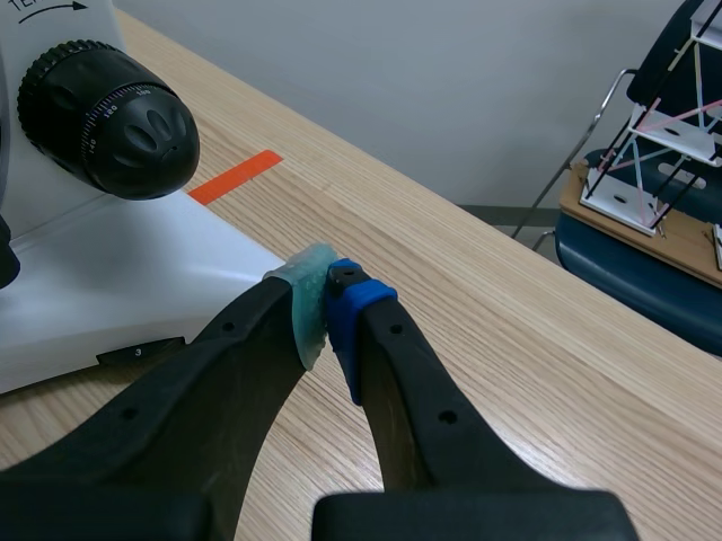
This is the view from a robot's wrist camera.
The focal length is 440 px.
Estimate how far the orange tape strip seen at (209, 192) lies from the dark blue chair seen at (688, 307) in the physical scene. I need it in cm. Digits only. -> 95.4
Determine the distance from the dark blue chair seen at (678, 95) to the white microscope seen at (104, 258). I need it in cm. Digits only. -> 115.0
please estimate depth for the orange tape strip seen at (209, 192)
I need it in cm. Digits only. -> 35.0
